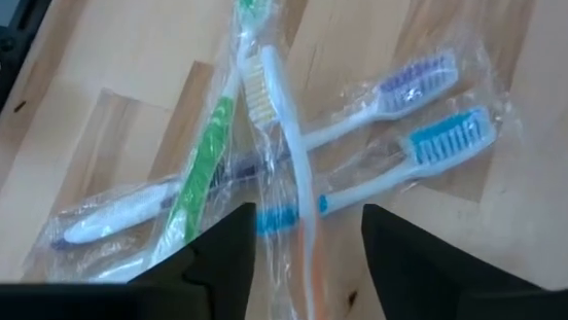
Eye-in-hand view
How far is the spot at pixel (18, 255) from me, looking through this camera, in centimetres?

15.5 cm

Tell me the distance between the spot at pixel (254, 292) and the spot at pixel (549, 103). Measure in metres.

0.134 m

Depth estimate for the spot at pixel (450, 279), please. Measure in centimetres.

6.1 cm

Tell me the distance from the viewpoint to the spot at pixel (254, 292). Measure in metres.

0.132 m

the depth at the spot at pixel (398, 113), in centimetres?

13.0 cm

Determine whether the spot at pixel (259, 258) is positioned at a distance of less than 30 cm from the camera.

Yes

